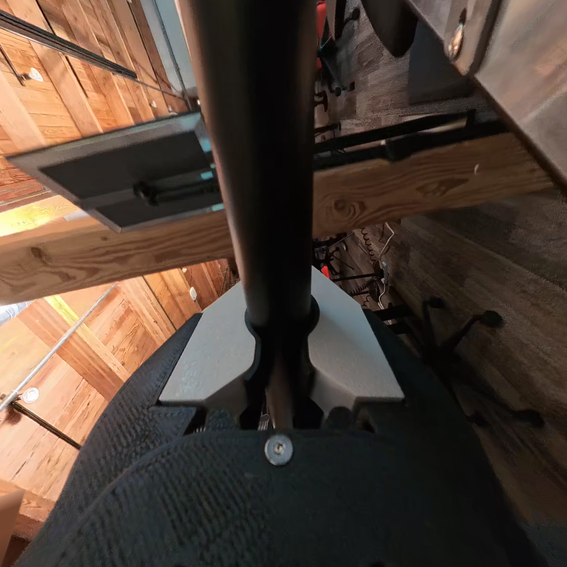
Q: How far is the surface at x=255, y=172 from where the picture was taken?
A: 5.3 cm.
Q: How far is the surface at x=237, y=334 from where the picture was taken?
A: 8.3 cm.
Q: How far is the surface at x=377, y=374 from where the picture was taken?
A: 7.0 cm.
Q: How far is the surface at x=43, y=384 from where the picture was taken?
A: 237.3 cm.
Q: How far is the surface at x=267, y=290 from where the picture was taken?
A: 7.2 cm.
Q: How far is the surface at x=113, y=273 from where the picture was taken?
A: 71.4 cm.
